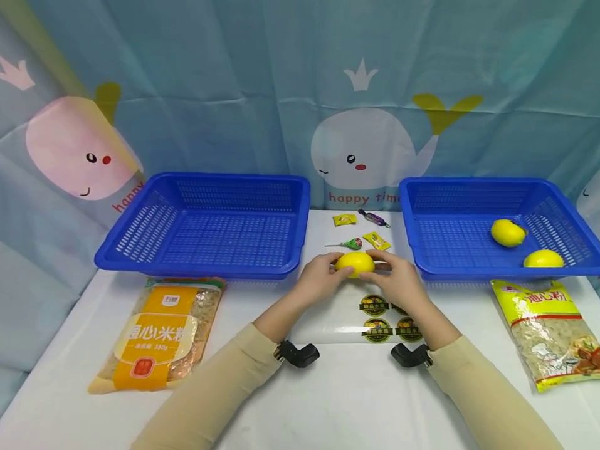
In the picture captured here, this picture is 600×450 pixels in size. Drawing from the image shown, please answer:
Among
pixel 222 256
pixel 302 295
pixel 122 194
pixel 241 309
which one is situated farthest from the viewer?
pixel 122 194

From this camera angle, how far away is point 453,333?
0.40 m

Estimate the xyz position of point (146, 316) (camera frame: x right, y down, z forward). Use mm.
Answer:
(-254, 170, 527)

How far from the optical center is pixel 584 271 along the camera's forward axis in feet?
1.57

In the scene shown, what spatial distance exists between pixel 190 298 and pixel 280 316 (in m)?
0.20

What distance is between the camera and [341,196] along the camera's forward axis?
680 millimetres

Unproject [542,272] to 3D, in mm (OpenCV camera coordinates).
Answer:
(468, 103, 508)

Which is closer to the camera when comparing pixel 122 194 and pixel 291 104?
pixel 291 104

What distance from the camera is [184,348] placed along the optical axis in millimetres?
497

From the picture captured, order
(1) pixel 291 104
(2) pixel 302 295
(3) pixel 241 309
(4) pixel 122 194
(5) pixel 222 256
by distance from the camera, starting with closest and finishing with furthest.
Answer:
(2) pixel 302 295
(1) pixel 291 104
(3) pixel 241 309
(5) pixel 222 256
(4) pixel 122 194

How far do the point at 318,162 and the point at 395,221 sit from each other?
240mm

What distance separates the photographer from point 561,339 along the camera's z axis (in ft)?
1.39

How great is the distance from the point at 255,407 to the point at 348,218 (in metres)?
0.43

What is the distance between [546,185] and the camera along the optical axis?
57.3 centimetres

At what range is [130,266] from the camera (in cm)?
60.1

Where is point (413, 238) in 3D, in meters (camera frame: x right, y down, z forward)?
(0.255, 0.033, 0.630)

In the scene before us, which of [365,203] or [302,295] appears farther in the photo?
[365,203]

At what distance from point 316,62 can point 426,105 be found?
0.668 feet

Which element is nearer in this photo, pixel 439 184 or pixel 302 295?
pixel 302 295

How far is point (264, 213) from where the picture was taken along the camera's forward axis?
72.3 cm

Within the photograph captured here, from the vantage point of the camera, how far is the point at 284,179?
25.09 inches

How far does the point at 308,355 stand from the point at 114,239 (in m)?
0.41

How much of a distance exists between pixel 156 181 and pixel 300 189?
31.6cm
